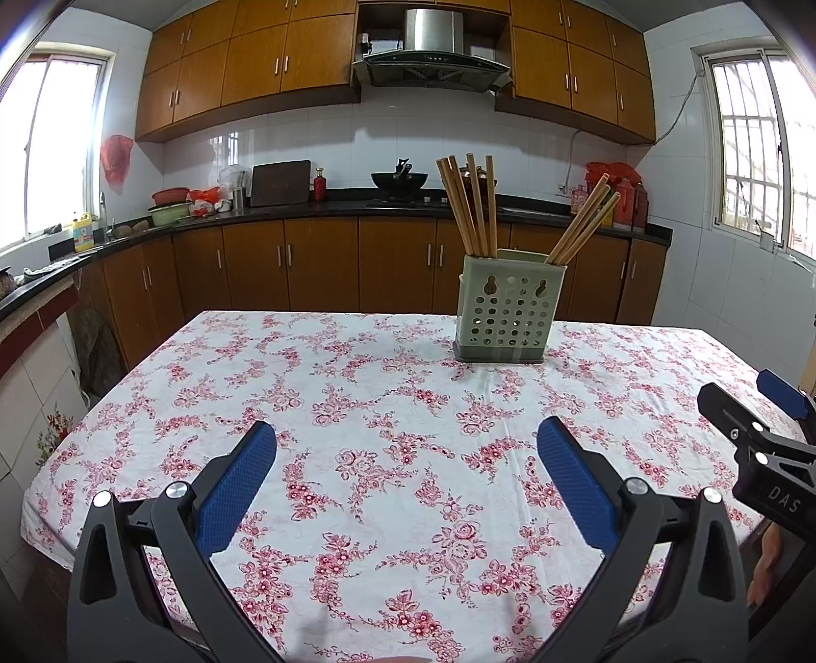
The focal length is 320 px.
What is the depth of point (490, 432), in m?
0.294
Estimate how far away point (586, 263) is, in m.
1.548
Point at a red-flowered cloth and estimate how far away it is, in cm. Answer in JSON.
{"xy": [409, 523], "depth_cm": 20.1}
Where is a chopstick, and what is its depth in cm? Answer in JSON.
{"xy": [602, 187], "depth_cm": 27.1}
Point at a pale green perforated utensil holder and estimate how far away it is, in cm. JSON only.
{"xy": [508, 296], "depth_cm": 38.0}
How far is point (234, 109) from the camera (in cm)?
140.9
